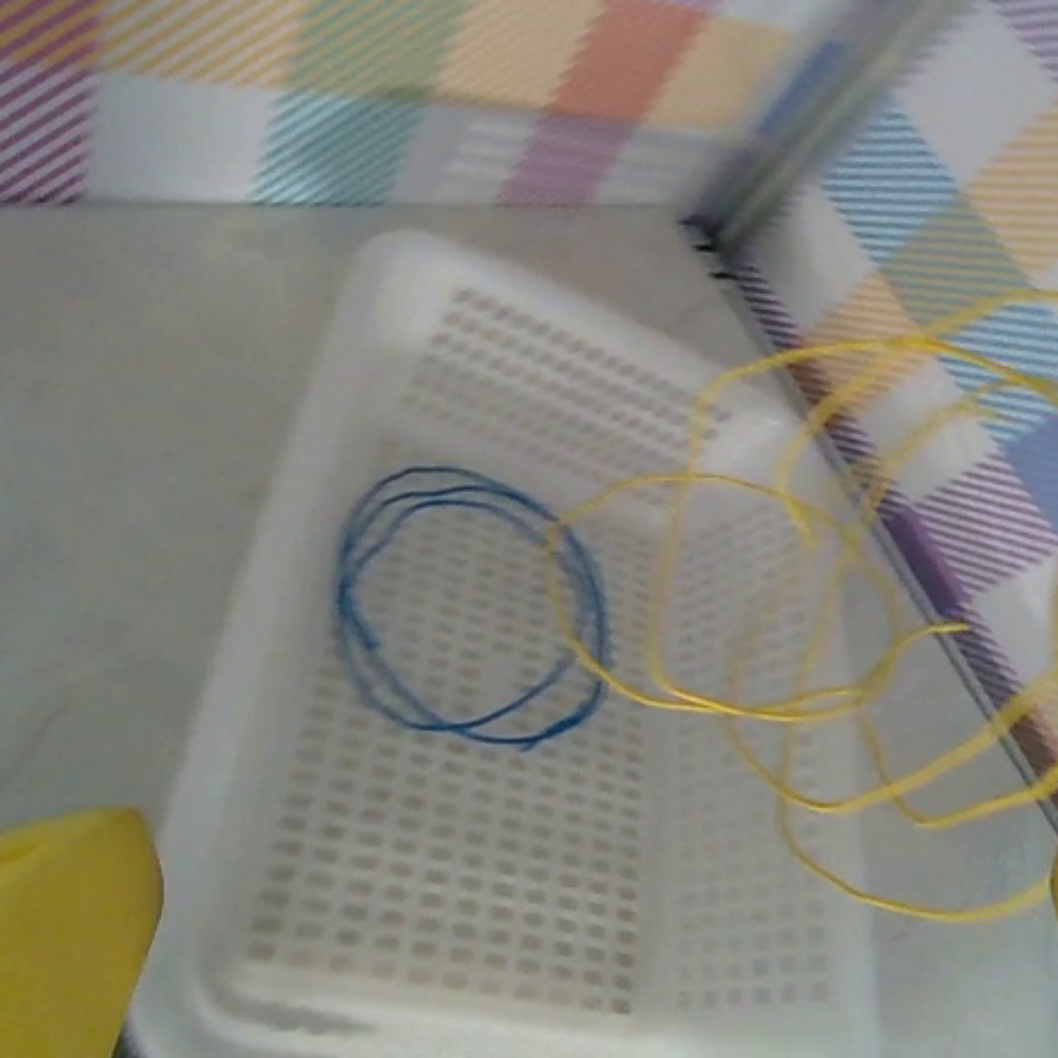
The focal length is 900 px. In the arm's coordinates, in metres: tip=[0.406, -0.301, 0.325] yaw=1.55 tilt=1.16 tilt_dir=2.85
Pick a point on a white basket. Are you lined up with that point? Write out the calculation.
White basket: at (385, 888)
Going straight down, the gripper lands at: (203, 1039)
Gap right in the image: about 0.077 m
Gap up in the image: about 0.068 m
Image right, in the arm's axes = (cos(yaw), sin(yaw)) = (cos(1.55), sin(1.55)) = (0.021, 1.000)
Image up, in the arm's axes = (-sin(yaw), cos(yaw)) = (-1.000, 0.021)
Move = gap right * image right + gap up * image up = 0.077 * (0.021, 1.000) + 0.068 * (-1.000, 0.021) = (-0.066, 0.078) m
Target = tip + move = (0.406, -0.301) + (-0.066, 0.078) = (0.340, -0.223) m
Distance to move = sqrt((-0.066)^2 + 0.078^2) = 0.102 m
Lined up (within 0.02 m)? 0.102 >= 0.02, so no
